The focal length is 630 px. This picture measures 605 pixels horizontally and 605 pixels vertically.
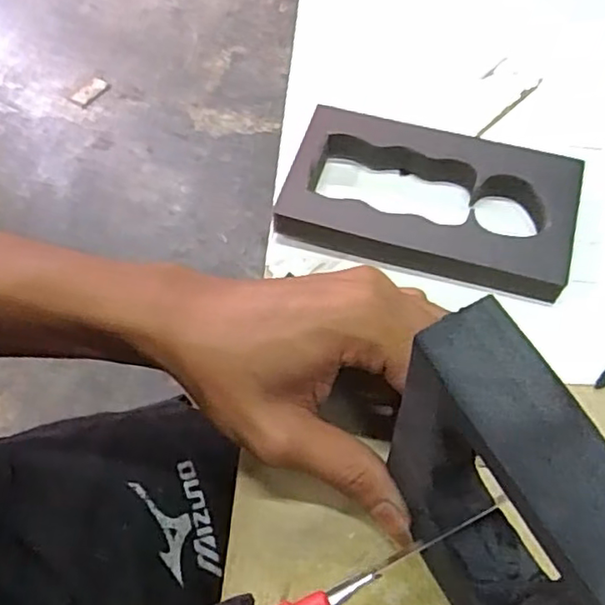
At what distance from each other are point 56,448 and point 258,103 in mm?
999

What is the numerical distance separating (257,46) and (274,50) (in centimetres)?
5.6

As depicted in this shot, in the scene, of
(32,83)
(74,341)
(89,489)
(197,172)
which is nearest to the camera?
(74,341)

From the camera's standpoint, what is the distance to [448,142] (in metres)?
0.32

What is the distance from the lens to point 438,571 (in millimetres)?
238

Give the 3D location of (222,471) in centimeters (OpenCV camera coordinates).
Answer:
(-4.7, 9.9, 36.6)

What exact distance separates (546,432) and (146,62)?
4.479 feet

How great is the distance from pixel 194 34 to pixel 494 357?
1.37 meters

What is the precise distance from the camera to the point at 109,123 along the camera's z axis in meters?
1.26

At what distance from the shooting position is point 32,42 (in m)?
1.42

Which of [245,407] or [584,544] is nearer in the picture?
[584,544]

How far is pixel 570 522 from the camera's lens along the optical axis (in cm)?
11.7

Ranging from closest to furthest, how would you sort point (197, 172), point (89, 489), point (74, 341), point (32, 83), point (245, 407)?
1. point (245, 407)
2. point (74, 341)
3. point (89, 489)
4. point (197, 172)
5. point (32, 83)

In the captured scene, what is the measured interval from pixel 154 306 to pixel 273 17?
1.25m

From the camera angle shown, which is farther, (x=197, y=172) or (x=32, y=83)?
(x=32, y=83)

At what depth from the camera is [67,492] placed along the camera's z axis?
348mm

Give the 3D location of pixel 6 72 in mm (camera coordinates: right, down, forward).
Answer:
(-660, -512, 1394)

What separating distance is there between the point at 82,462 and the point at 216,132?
0.97 meters

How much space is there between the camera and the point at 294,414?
231 mm

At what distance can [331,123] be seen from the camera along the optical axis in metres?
0.33

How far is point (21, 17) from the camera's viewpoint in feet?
4.76

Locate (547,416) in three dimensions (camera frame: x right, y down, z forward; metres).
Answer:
(0.049, 0.023, 0.126)

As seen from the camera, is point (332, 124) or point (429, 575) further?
point (332, 124)
